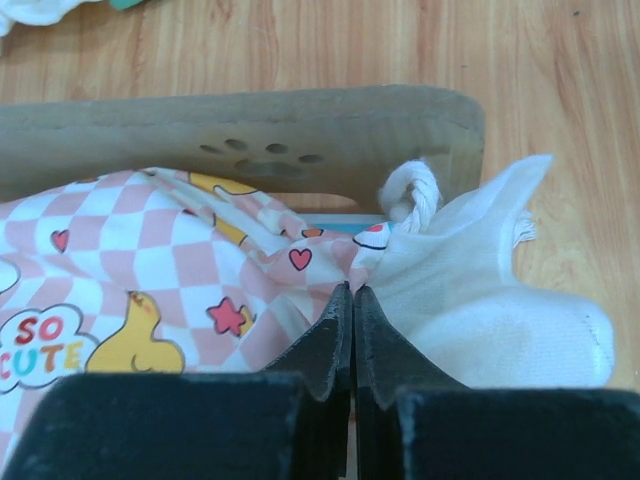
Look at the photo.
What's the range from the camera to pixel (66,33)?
approx. 42.9 cm
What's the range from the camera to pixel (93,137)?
approx. 20.4 cm
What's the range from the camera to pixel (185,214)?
approx. 19.0 cm
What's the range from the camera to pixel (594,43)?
approx. 27.5 cm
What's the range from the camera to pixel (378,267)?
approx. 14.1 cm
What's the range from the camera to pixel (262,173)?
approx. 22.9 cm
